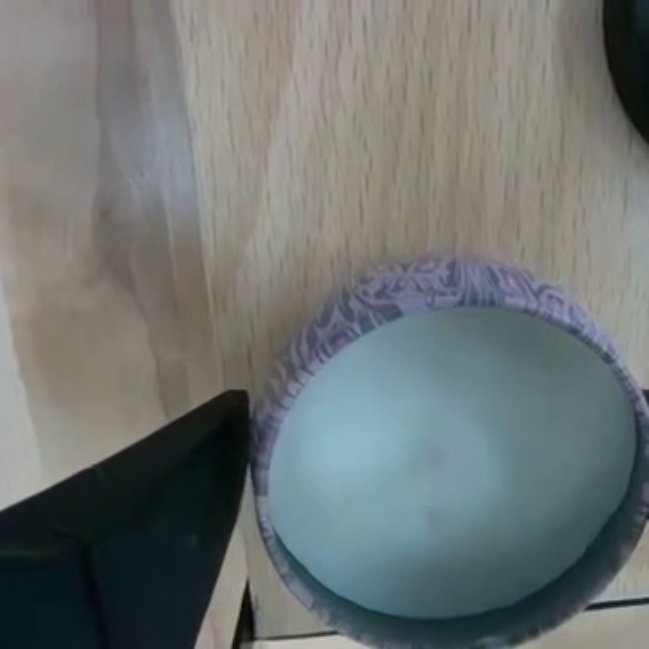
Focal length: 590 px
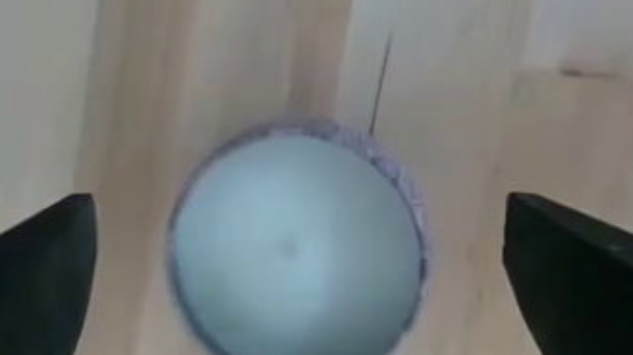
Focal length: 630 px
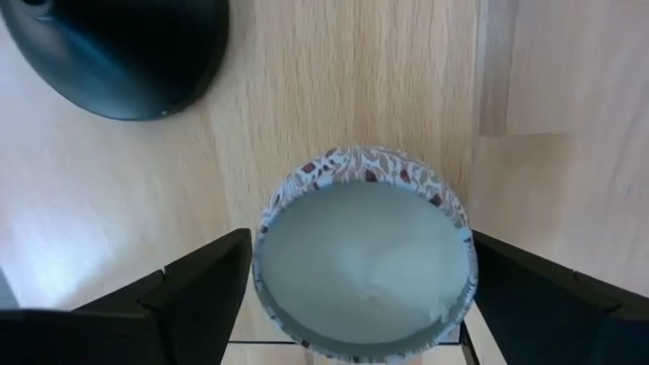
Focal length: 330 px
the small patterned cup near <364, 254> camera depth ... 9.0 cm
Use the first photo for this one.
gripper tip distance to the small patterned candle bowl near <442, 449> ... 1.1 cm
